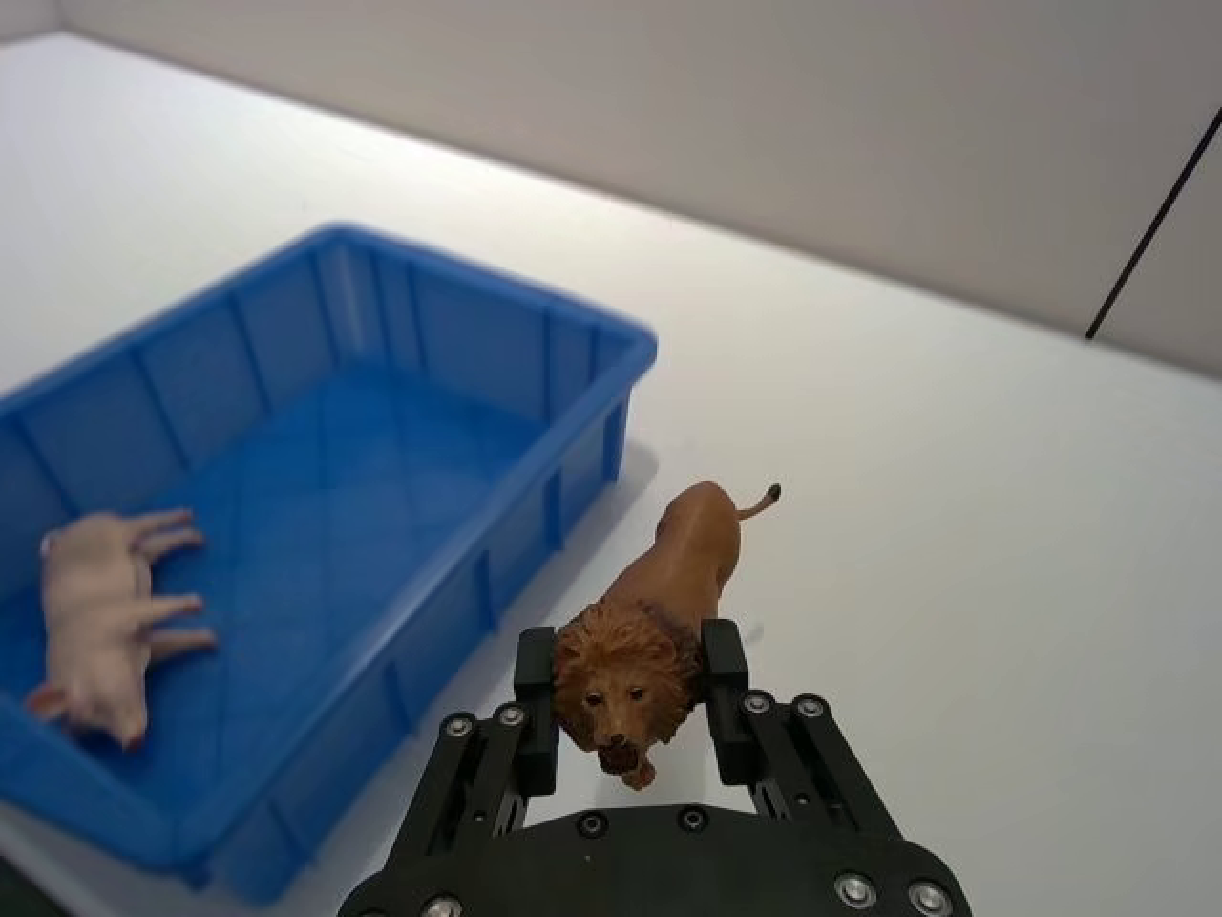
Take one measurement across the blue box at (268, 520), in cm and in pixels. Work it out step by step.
True size: about 17.9 cm
Edges: (72, 363), (455, 670)
Size in pixels = sqrt((455 - 72)^2 + (670 - 363)^2) = 491 px
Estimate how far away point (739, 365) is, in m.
0.42
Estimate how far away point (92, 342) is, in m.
0.40
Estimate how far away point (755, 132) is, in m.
0.49
